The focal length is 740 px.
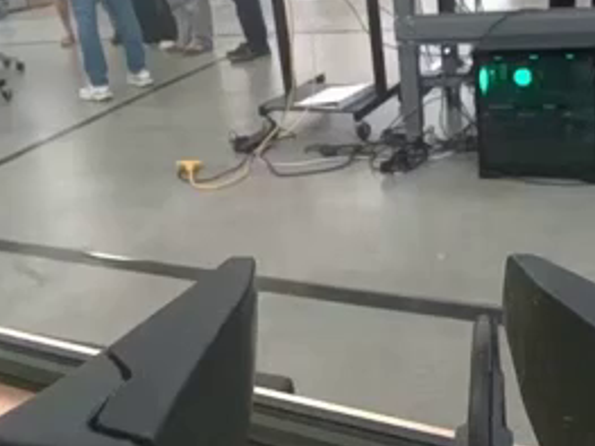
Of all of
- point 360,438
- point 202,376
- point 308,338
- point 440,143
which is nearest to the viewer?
point 202,376

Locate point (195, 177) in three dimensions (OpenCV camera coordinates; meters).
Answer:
(-0.440, -0.201, 3.180)

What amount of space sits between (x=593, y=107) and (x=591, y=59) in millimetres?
169

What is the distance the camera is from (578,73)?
2.49 meters

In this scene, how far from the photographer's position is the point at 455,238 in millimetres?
2376

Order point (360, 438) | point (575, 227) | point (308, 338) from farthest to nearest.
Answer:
point (575, 227) → point (308, 338) → point (360, 438)

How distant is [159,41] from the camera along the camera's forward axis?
16.229ft

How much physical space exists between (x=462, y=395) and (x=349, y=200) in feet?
3.91

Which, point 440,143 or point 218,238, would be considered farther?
point 440,143

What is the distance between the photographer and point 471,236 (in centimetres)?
237.7

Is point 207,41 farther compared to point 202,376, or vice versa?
point 207,41

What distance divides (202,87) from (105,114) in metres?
0.62

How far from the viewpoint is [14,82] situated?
5.15 metres

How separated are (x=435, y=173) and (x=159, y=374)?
113.31 inches

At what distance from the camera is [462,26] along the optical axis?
2.70 metres

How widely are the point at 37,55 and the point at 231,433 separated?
5841 millimetres

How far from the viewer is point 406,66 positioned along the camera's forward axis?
2.99 m

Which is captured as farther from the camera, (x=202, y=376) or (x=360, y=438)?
(x=360, y=438)

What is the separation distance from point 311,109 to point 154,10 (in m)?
1.75

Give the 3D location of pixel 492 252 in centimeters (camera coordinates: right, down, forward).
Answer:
(59.9, 8.7, 226.6)

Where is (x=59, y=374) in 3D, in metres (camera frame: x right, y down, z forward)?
(-0.133, 0.084, 0.422)

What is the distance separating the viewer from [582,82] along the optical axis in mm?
2490

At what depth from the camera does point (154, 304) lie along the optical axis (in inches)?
89.46
